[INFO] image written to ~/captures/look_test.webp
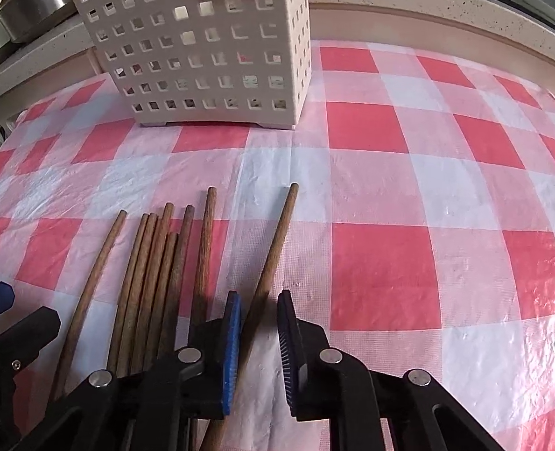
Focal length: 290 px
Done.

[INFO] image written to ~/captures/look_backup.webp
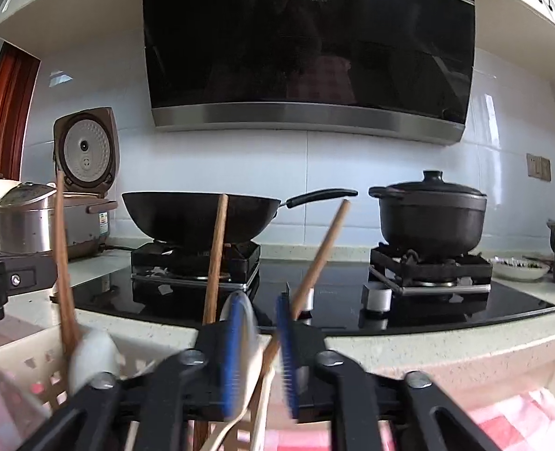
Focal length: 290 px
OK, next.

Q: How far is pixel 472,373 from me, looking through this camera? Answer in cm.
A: 21.9
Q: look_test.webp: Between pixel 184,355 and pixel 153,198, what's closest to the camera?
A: pixel 184,355
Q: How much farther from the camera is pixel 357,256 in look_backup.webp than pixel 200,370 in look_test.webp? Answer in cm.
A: 72.5
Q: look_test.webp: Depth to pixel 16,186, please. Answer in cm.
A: 21.4
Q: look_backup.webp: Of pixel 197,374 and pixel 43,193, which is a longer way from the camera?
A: pixel 43,193
